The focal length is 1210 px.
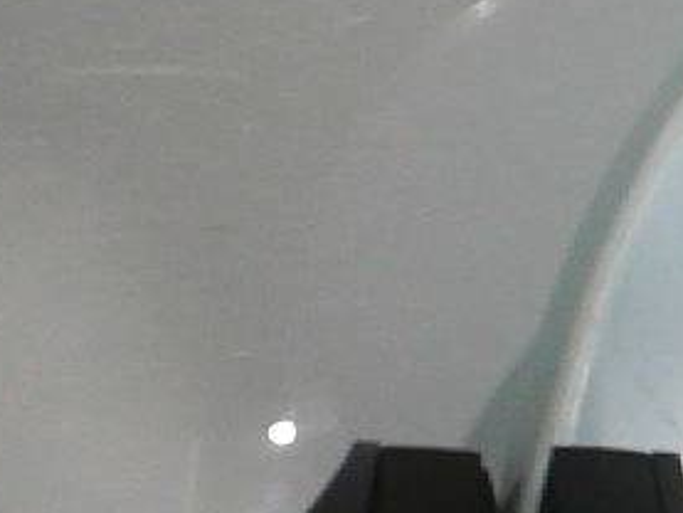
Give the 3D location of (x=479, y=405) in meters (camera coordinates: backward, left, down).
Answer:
(-0.213, -0.024, 0.027)

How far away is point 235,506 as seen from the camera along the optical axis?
210 mm

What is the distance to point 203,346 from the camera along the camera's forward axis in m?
0.21

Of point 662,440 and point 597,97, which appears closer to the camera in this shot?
point 662,440

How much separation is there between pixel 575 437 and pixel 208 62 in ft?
0.34

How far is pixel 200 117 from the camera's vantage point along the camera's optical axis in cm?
20.2

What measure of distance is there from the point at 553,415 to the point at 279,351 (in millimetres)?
86

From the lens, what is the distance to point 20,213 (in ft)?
0.66

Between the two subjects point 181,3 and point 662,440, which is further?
point 181,3

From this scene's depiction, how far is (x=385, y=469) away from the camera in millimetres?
108

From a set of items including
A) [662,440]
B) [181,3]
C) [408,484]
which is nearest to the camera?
[408,484]

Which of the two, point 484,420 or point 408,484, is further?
point 484,420

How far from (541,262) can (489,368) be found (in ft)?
0.07

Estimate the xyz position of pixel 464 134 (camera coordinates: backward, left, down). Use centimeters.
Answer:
(-20.7, -2.1, -2.1)

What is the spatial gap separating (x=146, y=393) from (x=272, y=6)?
0.219 feet

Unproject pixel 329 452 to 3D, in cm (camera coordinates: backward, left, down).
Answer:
(-21.1, 0.2, 3.4)

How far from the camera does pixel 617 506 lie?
3.99 inches

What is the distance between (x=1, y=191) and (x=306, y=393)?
0.06m

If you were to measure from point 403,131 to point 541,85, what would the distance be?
0.03 m

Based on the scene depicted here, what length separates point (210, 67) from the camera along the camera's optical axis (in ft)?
0.66

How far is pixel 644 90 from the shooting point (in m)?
0.21

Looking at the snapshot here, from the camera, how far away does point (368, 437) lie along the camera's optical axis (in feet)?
0.69

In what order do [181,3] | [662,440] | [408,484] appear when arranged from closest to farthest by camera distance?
[408,484] → [662,440] → [181,3]
